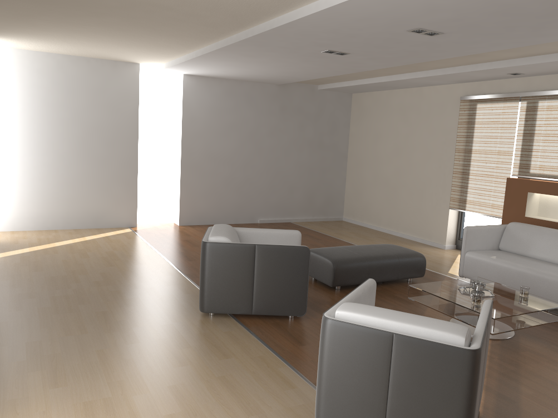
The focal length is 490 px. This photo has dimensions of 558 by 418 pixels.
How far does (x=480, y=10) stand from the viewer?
3501mm

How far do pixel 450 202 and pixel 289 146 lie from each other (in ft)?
10.2

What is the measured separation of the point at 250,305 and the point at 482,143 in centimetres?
456

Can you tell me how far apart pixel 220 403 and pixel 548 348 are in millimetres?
2711

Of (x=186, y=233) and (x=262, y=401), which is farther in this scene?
(x=186, y=233)

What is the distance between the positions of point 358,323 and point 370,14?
2.48m

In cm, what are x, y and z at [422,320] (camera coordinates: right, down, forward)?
(68, 53, 236)

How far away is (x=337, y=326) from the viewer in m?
2.42

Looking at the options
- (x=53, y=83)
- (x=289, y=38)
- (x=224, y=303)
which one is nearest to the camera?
(x=224, y=303)

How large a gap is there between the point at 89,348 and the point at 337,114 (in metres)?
7.14

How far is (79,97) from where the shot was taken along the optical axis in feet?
24.1

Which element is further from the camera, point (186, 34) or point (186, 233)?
point (186, 233)

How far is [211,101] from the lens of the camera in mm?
8315

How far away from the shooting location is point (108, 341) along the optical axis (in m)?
3.59

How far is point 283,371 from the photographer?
328 cm

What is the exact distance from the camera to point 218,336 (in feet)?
12.4

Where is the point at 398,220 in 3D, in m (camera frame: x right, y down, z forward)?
(2.06, 0.21, 8.56)

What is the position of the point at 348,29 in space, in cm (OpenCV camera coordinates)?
(61, -157, 431)

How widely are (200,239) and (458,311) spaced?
169 inches

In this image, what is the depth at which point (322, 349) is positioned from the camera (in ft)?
8.12

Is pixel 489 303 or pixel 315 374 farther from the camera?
pixel 315 374

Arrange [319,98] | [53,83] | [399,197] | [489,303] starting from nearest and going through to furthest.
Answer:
[489,303]
[53,83]
[399,197]
[319,98]

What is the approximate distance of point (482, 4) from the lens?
3.36 metres
